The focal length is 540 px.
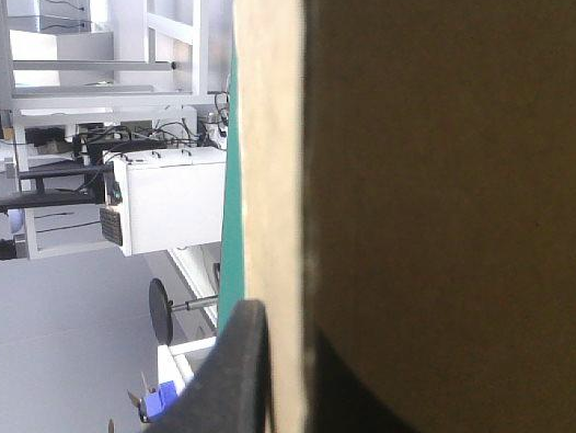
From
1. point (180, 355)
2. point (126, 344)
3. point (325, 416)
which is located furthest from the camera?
point (126, 344)

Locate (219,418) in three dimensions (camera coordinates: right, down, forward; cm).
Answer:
(-0.9, 2.7, 7.4)

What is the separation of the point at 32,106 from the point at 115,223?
0.75m

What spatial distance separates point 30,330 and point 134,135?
5.331ft

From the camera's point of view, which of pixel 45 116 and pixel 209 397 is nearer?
pixel 209 397

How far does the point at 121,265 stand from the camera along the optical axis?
14.196 ft

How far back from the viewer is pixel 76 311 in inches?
151.54

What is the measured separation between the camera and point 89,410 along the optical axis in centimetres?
326.7

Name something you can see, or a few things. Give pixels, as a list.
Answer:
- board (284, 178)

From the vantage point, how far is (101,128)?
9.807 ft

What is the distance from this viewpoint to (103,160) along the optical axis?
9.681 ft

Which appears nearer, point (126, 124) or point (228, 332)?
point (228, 332)

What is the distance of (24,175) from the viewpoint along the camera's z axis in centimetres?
285.5

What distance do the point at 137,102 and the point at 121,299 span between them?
1.69 meters

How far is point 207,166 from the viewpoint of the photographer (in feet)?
9.46

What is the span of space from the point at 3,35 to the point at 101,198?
968mm

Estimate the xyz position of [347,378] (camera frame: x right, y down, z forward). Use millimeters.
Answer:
(9, 25, 85)

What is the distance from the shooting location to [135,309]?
156.59 inches
